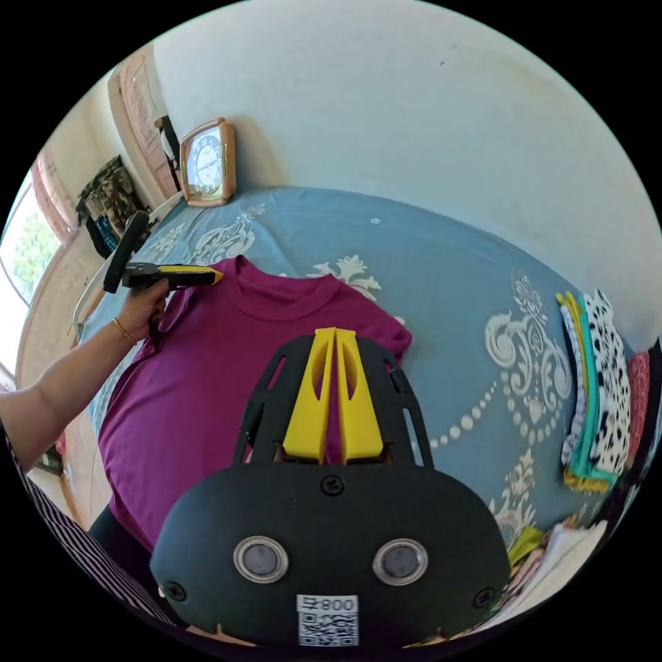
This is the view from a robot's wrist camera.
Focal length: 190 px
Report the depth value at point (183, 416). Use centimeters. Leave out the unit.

26.5

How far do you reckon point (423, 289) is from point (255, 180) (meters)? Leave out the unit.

0.823

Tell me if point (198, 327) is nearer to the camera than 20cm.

nope

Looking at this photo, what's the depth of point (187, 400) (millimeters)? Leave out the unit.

279

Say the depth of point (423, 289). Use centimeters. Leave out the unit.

33.6

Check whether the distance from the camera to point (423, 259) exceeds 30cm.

yep

